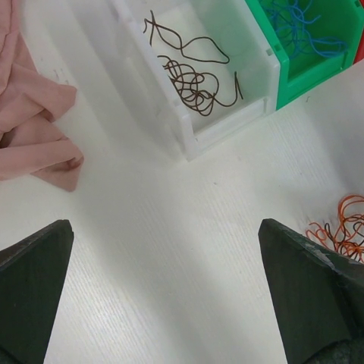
[request] Check the distance from my fingertips to the wad at (347, 231).
[reply] About 35.8cm from the wad at (347, 231).
